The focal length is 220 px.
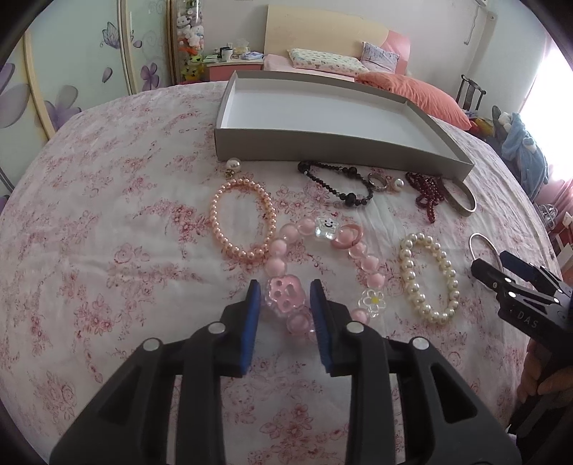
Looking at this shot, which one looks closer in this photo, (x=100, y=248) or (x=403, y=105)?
(x=100, y=248)

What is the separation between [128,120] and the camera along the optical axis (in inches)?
9.12

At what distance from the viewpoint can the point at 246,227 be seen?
15.1 centimetres

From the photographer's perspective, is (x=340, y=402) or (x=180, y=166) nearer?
(x=340, y=402)

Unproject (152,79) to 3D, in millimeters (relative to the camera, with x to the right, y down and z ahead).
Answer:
(-1025, -1184, 1146)

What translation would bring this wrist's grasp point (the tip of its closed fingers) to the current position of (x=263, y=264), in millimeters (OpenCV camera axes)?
(-14, -15, 7)

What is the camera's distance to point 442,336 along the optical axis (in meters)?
0.117

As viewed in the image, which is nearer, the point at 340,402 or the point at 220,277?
the point at 340,402

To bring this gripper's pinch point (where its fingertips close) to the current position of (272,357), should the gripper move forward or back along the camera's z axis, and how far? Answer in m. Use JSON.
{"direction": "back", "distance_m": 0.024}

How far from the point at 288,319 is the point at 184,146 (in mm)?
192

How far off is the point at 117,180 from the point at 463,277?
13.23 inches

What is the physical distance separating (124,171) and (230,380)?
20.7cm

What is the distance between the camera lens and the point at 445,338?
0.383 feet

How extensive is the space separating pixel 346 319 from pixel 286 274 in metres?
0.059

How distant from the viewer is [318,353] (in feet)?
0.360

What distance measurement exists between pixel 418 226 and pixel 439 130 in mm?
224

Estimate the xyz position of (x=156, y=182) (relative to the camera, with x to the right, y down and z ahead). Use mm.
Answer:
(-114, -45, 166)

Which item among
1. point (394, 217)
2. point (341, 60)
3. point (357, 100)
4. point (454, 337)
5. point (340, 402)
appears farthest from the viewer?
point (341, 60)

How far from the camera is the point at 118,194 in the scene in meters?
0.154

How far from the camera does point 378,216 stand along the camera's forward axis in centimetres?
17.2

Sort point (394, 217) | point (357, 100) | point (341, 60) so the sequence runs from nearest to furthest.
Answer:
point (394, 217) → point (357, 100) → point (341, 60)

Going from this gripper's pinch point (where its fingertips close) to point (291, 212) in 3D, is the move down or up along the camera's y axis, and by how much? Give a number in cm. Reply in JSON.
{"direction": "up", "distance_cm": 5.1}

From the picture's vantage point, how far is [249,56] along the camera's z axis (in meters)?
1.360

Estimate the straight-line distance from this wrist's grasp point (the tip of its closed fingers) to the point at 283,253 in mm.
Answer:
25

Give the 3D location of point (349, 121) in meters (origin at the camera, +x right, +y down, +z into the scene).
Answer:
(0.087, -0.152, 0.262)

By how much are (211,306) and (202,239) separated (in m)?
0.047

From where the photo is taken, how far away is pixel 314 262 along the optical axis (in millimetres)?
142
